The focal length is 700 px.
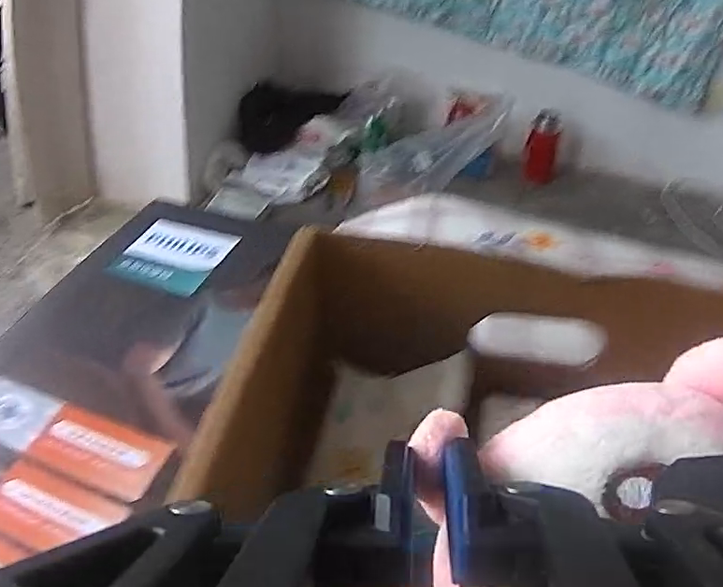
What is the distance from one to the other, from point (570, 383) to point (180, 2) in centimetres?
132.5

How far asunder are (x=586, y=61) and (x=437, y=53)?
0.422m

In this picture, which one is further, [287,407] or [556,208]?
[556,208]

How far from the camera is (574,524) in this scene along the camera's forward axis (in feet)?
0.294

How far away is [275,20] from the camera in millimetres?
1941

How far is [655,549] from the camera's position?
82 mm

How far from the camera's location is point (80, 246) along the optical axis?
154.2 centimetres

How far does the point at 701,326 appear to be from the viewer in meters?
0.388

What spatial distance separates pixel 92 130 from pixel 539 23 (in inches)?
47.85

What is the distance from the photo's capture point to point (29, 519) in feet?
1.396

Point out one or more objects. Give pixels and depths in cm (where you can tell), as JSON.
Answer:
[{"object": "pink plush toy", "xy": [607, 432]}, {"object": "flat dark printed carton", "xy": [75, 386], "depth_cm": 53.2}, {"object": "open cardboard box", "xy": [270, 365], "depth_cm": 33.6}]

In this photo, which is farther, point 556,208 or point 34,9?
point 556,208

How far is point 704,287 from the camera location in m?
0.382

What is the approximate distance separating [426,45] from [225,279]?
1.452 meters

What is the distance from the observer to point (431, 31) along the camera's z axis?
1879 millimetres

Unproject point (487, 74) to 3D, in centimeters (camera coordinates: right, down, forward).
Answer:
(34.9, -62.2, 190.6)

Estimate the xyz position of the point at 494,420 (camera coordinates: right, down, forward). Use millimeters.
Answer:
(80, 77, 417)

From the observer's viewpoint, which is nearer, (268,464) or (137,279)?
(268,464)
